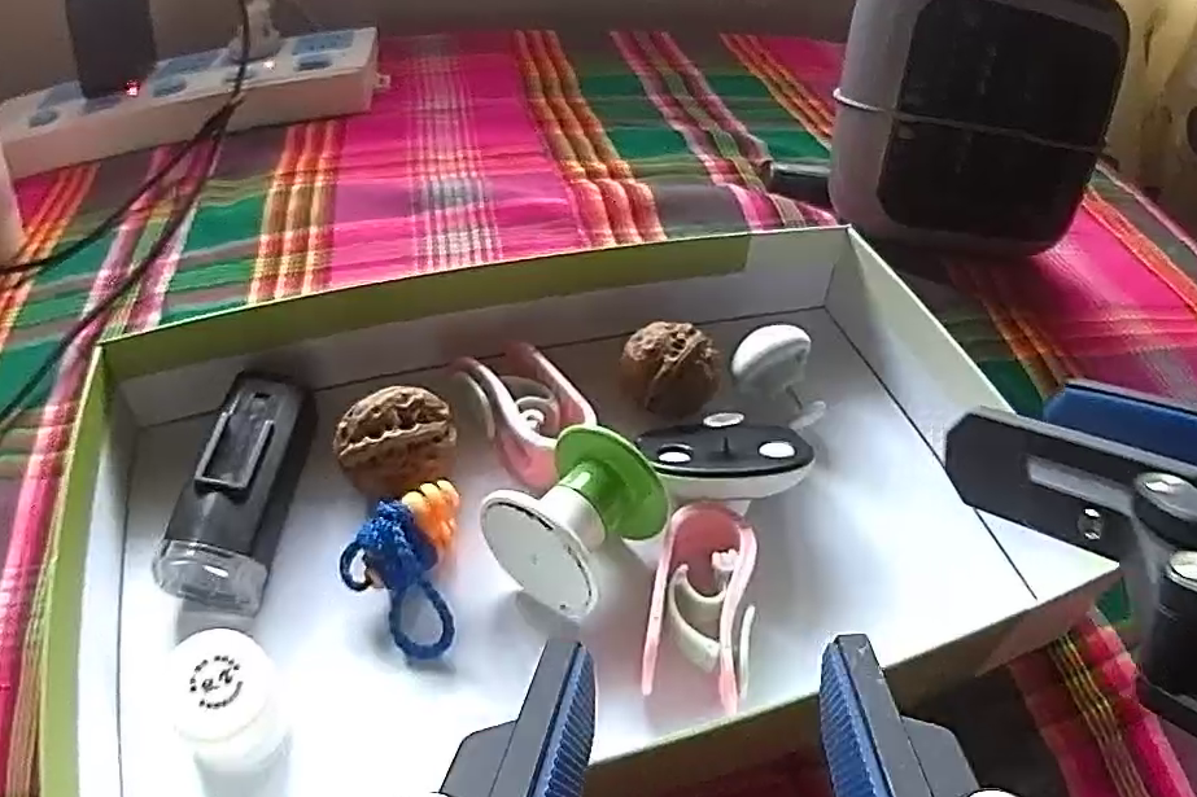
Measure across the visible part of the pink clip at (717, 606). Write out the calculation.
Actual size ≈ 2.3 cm
Edge pixels: (651, 599), (754, 611)
Apparent size = √((754 − 651)² + (611 − 599)²) = 104 px
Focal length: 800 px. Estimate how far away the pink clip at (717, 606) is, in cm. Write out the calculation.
Distance from the camera = focal length × actual size / apparent size = 800 × 2.3 / 104 = 17.7 cm
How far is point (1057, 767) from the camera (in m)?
0.173
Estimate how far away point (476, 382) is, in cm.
20.9
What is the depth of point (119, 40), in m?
0.292
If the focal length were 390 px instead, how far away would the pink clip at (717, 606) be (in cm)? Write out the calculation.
Distance from the camera = focal length × actual size / apparent size = 390 × 2.3 / 104 = 8.6 cm
